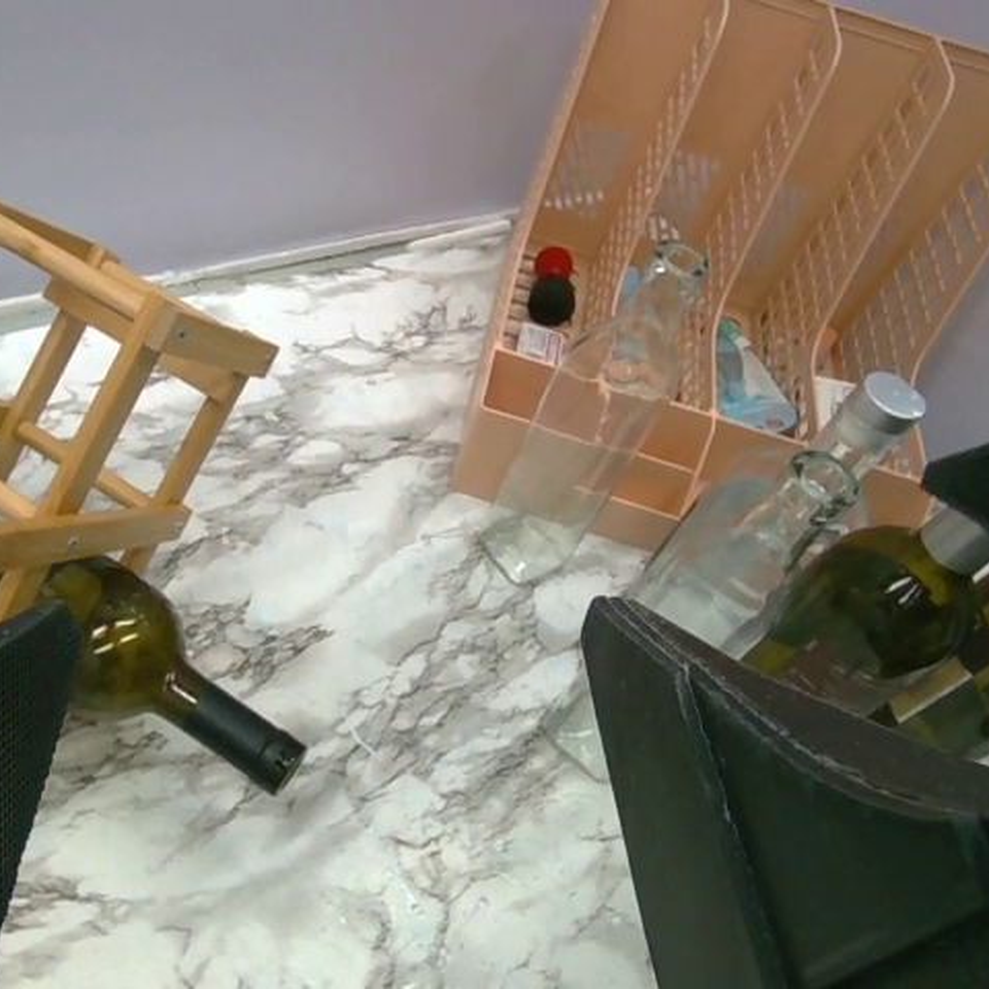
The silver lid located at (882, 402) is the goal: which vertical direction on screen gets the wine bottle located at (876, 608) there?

Up

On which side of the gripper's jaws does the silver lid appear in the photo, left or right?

Right

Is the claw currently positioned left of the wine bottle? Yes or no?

Yes

